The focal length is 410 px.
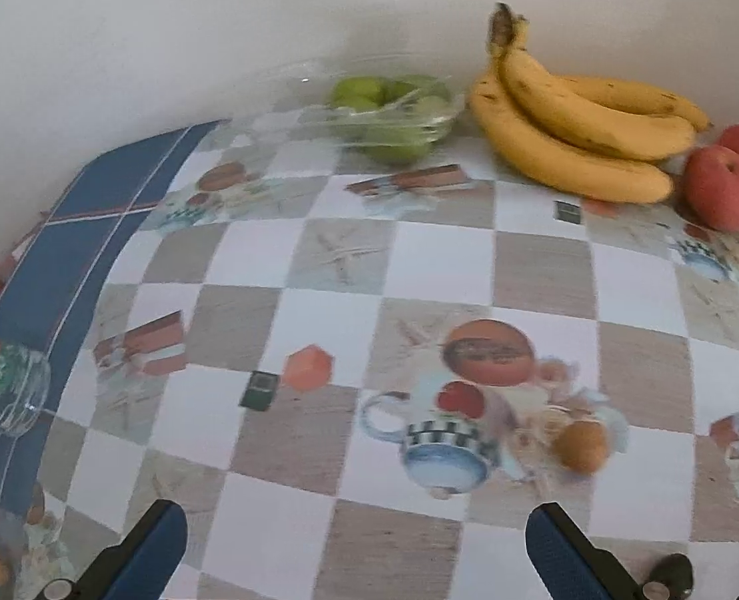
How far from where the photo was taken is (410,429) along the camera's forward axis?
20.1 cm

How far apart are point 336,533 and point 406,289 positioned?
14.5cm

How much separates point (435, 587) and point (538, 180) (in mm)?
271

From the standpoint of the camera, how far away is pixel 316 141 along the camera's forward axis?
36.7 cm

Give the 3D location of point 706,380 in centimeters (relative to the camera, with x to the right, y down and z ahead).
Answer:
(20.3, 3.5, 18.1)

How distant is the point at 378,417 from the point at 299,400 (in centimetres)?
4.6

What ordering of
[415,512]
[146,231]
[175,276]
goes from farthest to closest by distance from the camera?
[146,231] → [175,276] → [415,512]

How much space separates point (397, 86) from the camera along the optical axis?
13.47 inches

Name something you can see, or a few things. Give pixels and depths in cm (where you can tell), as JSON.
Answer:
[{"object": "dark fruit", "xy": [673, 574], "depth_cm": 11.9}, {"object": "clear container", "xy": [393, 108]}, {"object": "brown fruit", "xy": [583, 445], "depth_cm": 16.2}]

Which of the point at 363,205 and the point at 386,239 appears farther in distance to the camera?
the point at 363,205

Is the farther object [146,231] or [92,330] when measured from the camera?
[146,231]

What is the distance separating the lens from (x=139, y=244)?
0.323 m

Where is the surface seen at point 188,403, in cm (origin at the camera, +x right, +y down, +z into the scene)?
(-11.3, 6.1, 23.1)

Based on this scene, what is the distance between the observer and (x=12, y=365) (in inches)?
9.24

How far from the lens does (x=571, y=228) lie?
0.838 ft

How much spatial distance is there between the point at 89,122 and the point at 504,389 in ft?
2.041

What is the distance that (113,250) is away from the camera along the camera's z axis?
0.342 m

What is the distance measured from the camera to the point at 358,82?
1.150ft
